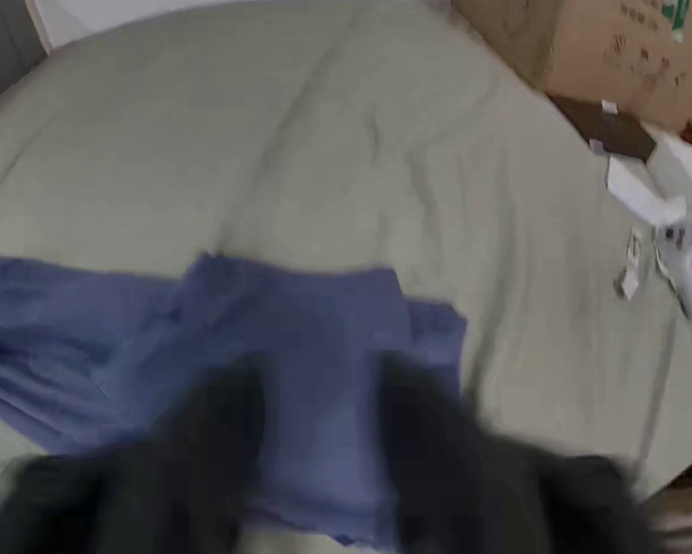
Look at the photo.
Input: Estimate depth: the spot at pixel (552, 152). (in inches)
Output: 14.6in
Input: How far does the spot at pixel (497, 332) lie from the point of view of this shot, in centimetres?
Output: 24.9cm
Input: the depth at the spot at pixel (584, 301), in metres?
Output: 0.265m
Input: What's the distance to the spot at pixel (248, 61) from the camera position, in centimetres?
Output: 46.1cm
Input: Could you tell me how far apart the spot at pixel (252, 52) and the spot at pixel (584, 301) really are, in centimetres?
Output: 62.9cm
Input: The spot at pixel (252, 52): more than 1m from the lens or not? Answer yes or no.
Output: No
